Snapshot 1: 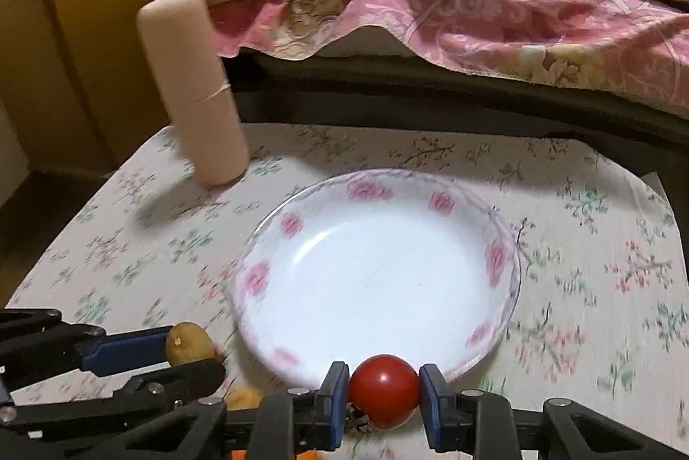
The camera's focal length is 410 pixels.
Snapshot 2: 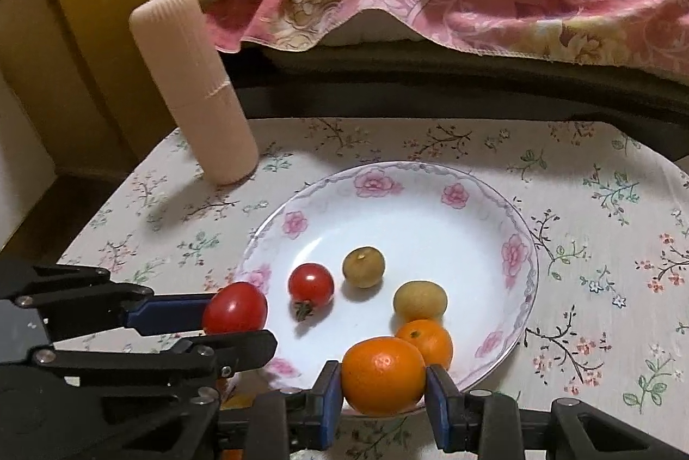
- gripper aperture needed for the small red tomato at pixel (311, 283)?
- 3 cm
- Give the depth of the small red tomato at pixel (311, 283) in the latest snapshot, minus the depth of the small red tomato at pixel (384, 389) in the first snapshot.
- 10 cm
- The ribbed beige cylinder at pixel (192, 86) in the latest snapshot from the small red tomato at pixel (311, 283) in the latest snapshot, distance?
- 19 cm
